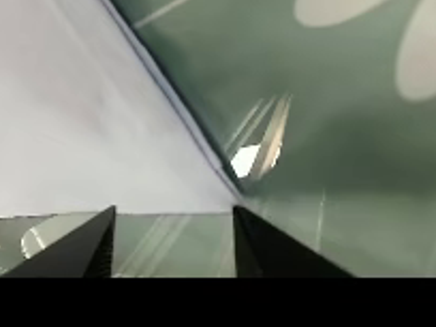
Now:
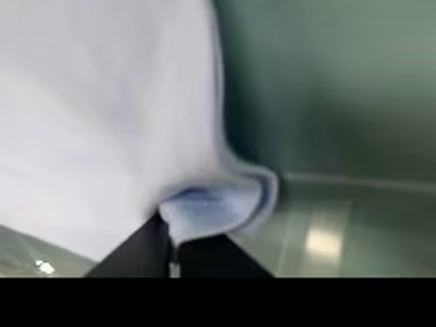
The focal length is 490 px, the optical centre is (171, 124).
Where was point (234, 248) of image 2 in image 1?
on the gripper
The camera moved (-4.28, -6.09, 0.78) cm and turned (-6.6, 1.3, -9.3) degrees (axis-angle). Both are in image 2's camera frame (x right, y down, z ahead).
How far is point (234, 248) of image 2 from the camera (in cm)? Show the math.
Match in image 1: it moves with the camera, so can't triangulate
Estimated depth ≈ 14.9 cm
